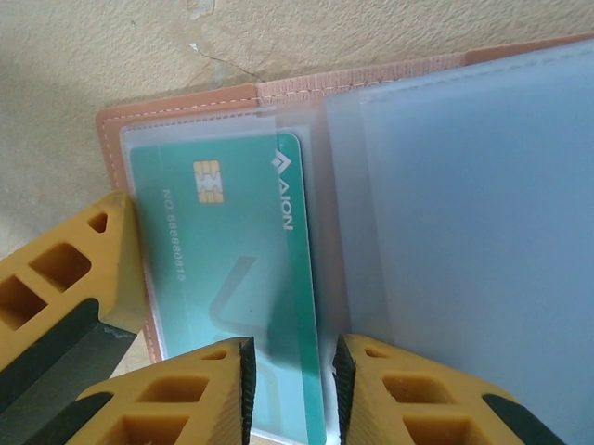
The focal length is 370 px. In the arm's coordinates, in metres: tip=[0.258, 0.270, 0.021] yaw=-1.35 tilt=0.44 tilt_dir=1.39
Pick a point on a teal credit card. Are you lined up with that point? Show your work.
Teal credit card: pixel (221, 201)
Spot straight below the gripper: (299, 348)
Gap right in the image ≈ -0.022 m
Gap up in the image ≈ 0.037 m
Image right, in the arm's axes = (cos(yaw), sin(yaw)) = (cos(-1.35), sin(-1.35)) = (0.219, -0.976)
Image up, in the arm's axes = (-sin(yaw), cos(yaw)) = (0.976, 0.219)
Move = gap right × image right + gap up × image up = -0.022 × (0.219, -0.976) + 0.037 × (0.976, 0.219) = (0.031, 0.030) m
Goal = tip + move = (0.258, 0.270) + (0.031, 0.030) = (0.289, 0.300) m
Length of the move = √(0.031² + 0.030²) = 0.043 m
Lined up (within 0.02 m)? 0.043 ≥ 0.02, so no
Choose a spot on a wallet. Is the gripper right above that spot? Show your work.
Wallet: pixel (409, 232)
Spot straight below the gripper: (299, 348)
Gap right in the image ≈ 0.025 m
Gap up in the image ≈ 0.037 m
Image right, in the arm's axes = (cos(yaw), sin(yaw)) = (cos(-1.35), sin(-1.35)) = (0.219, -0.976)
Image up, in the arm's axes = (-sin(yaw), cos(yaw)) = (0.976, 0.219)
Move = gap right × image right + gap up × image up = 0.025 × (0.219, -0.976) + 0.037 × (0.976, 0.219) = (0.042, -0.016) m
Goal = tip + move = (0.258, 0.270) + (0.042, -0.016) = (0.300, 0.254) m
Length of the move = √(0.042² + (-0.016)²) = 0.045 m
Lined up (within 0.02 m)? 0.045 ≥ 0.02, so no
